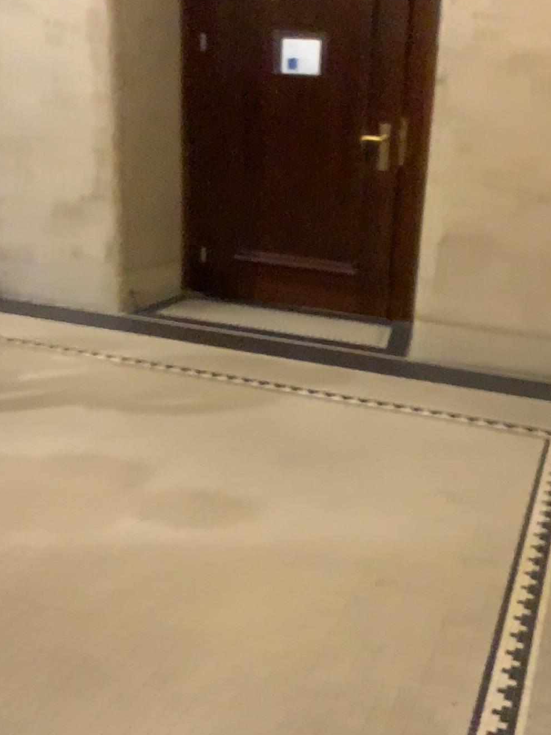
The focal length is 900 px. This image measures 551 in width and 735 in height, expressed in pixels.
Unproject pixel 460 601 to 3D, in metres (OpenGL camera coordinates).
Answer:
(0.52, -0.66, -2.52)

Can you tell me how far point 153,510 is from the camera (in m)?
2.97

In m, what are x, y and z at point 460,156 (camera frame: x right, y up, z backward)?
(0.85, 0.97, -4.07)

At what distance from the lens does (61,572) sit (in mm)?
2617

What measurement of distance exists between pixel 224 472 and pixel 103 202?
7.01 ft

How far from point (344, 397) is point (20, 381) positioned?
4.69 feet

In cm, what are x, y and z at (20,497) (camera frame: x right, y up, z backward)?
(-85, -43, -303)

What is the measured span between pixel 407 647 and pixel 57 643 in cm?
89

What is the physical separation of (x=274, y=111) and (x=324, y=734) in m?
3.71

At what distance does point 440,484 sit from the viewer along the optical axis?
3200mm

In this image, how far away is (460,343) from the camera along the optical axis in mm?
4344

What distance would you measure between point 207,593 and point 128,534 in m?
0.41

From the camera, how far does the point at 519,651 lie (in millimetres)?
2309

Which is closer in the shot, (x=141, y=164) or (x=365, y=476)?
(x=365, y=476)

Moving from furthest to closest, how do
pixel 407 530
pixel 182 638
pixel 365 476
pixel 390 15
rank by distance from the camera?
pixel 390 15
pixel 365 476
pixel 407 530
pixel 182 638

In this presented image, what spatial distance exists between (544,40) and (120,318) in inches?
101

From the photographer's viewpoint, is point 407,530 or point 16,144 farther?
point 16,144

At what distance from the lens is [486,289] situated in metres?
4.21

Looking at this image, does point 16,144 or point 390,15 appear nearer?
point 390,15

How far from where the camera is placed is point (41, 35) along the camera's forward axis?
4643 mm

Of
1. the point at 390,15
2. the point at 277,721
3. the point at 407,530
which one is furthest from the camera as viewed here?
the point at 390,15

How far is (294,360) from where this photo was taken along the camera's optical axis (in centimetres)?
438

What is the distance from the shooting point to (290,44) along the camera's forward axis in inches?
189
